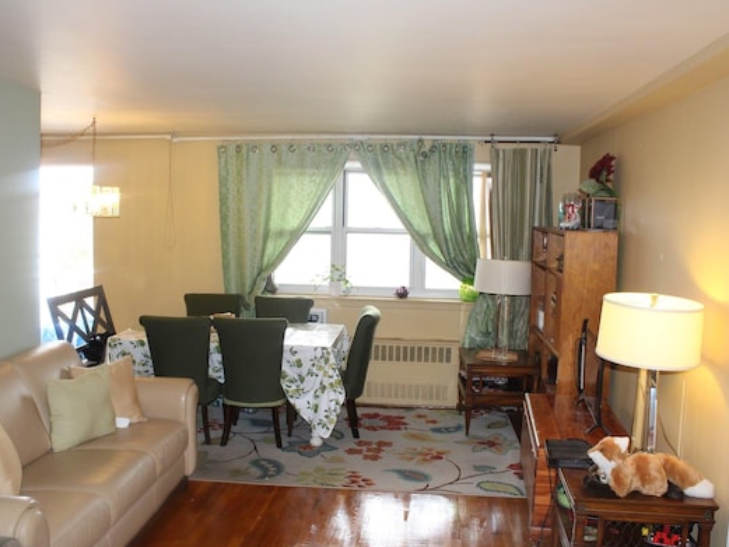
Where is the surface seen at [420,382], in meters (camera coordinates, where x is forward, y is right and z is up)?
(6.04, 0.49, -0.96)

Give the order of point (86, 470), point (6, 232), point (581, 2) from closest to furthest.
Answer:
point (581, 2), point (86, 470), point (6, 232)

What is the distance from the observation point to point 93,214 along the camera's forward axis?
506 centimetres

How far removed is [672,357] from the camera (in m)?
2.89

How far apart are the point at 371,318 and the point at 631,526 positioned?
7.93 feet

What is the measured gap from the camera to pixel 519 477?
443cm

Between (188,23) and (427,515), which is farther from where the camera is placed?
(427,515)

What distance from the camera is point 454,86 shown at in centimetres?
374

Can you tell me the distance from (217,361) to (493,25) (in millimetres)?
3169

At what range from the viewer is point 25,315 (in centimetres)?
393

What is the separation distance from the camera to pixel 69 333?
513 centimetres

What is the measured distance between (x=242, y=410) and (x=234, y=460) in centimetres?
112

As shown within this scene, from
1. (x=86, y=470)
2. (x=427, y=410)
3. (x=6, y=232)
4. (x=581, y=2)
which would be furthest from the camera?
(x=427, y=410)

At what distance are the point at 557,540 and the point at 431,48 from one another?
7.94 ft

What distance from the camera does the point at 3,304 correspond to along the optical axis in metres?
3.72

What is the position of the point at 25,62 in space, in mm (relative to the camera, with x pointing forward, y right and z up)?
(3284, -1639, 1022)

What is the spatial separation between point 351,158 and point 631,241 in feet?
8.38

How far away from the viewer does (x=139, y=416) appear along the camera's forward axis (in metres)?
3.82

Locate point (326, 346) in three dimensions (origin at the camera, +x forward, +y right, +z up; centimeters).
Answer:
(475, -26, -51)

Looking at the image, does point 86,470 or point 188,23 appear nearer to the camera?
point 188,23

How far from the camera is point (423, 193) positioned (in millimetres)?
5864

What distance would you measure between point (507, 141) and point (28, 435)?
4.29m
